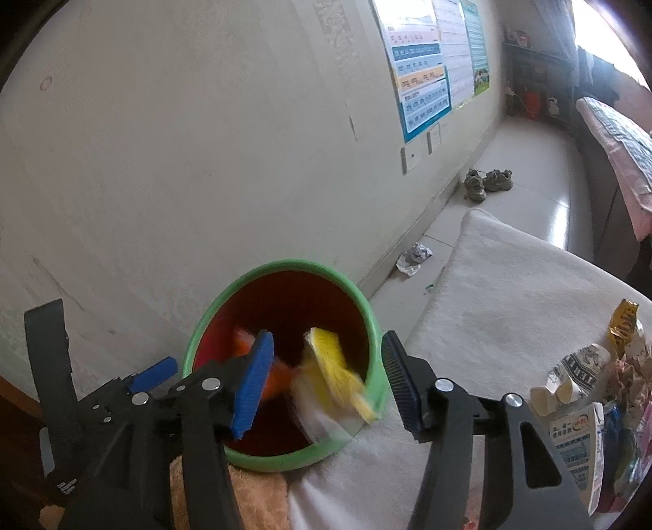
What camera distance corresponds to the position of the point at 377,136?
1.718 feet

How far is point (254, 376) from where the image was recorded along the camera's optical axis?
88 mm

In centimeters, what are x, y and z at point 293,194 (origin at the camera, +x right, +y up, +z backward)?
(-6.1, 14.7, -44.0)

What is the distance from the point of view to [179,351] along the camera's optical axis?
39.7cm

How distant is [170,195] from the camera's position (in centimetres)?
28.7

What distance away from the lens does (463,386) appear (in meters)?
0.193

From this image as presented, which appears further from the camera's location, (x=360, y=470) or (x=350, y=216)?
(x=350, y=216)

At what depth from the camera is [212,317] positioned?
0.313 m

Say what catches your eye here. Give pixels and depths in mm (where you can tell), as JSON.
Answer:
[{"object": "green bin", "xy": [285, 267], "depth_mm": 310}, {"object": "yellow packet", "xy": [333, 379]}]

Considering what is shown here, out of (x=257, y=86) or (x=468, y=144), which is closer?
(x=257, y=86)

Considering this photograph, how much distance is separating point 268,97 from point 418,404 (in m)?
0.420

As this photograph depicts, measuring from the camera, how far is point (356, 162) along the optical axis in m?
0.515

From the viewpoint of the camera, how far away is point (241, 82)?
271 millimetres

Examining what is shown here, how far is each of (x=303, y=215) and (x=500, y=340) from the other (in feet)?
1.306

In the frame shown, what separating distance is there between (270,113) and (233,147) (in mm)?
84

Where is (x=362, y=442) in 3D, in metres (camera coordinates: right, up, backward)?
(0.033, -0.153, -0.190)

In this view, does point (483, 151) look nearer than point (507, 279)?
No

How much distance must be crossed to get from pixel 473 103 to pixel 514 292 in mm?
1183
